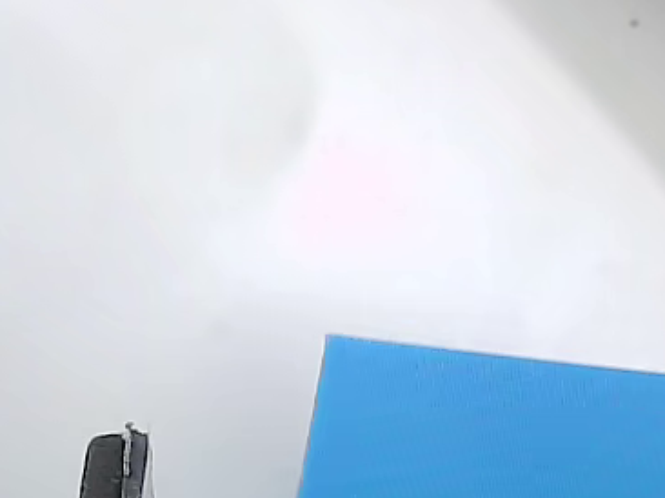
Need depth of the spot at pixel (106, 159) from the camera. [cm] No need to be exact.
~22 cm
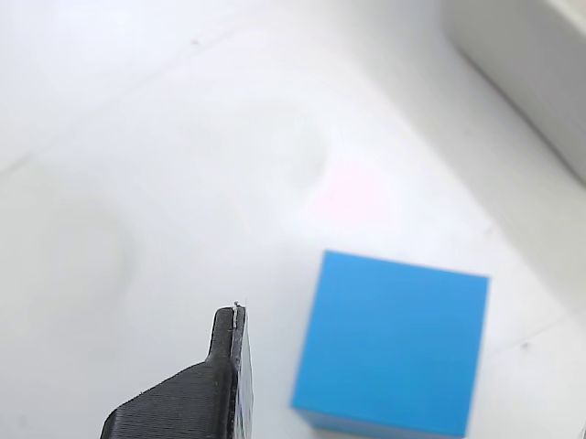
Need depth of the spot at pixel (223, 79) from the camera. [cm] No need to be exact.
~28 cm
